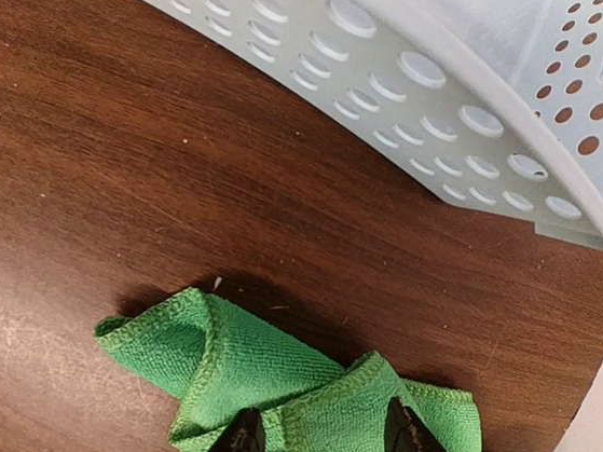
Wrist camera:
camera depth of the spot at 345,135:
5.0 inches
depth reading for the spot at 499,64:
5.2 inches
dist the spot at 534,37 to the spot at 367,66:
5.3 inches
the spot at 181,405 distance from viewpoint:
4.5 inches
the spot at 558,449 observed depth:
7.1 inches
